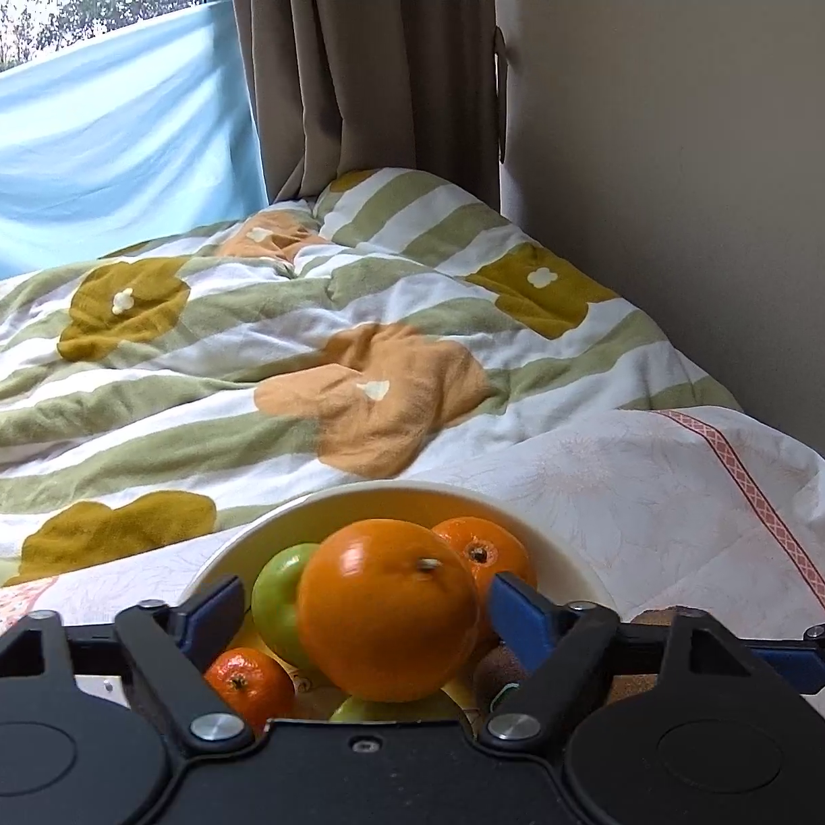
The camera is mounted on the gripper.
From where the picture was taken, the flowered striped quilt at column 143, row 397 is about 0.623 m away.
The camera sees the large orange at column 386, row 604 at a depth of 0.142 m.
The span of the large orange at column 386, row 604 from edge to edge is 0.057 m.
